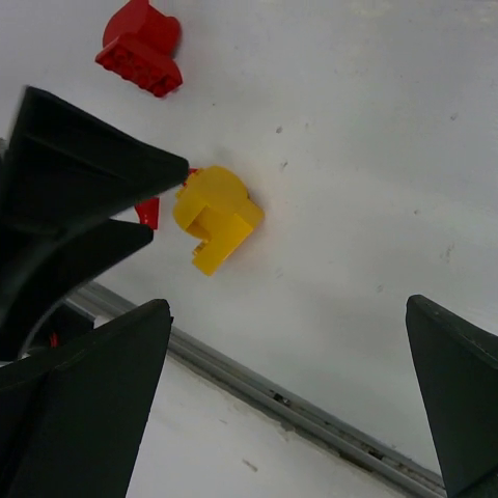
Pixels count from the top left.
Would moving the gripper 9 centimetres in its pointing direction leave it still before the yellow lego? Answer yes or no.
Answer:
Yes.
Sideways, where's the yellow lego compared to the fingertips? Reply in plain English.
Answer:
Best guess: 5.9 centimetres to the left.
